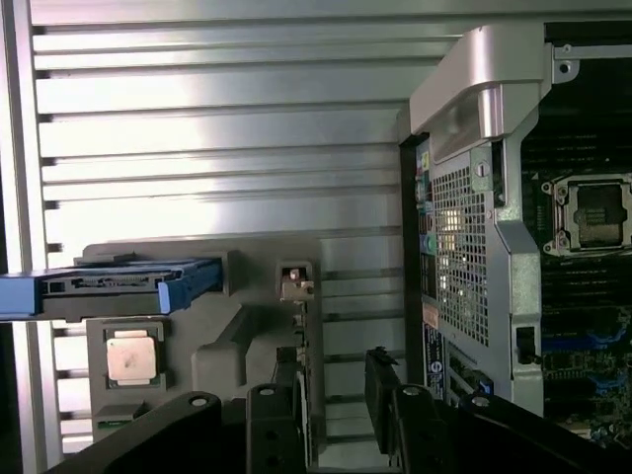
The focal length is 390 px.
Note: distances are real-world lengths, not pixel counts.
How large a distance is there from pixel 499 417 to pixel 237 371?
16.2 cm

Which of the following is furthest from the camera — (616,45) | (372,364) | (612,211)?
(612,211)

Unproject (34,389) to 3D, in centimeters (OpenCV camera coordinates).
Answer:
(-26.8, 14.1, 36.7)

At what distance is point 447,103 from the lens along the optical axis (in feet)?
0.772

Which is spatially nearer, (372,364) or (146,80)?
(372,364)

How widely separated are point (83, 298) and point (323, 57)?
287mm

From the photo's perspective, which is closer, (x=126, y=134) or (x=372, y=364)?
(x=372, y=364)

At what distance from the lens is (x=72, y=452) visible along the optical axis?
370 millimetres

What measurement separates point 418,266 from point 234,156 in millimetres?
198

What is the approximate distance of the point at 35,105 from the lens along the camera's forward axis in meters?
0.360

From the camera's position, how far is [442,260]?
29.9 centimetres

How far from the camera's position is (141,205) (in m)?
0.364

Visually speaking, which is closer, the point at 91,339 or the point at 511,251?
the point at 511,251

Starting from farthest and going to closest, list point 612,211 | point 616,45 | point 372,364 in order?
point 612,211 > point 616,45 > point 372,364

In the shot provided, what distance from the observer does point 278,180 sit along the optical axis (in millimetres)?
366

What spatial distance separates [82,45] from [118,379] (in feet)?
1.015

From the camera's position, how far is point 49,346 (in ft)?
1.198

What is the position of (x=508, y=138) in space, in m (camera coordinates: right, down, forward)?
(0.107, -0.057, 0.214)

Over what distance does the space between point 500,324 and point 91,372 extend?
0.350 metres

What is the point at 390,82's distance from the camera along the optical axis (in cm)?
36.4

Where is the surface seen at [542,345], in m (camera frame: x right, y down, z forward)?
(0.211, 0.096, 0.358)

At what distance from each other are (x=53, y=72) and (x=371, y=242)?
0.338 meters

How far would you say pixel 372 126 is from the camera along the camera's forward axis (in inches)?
14.41
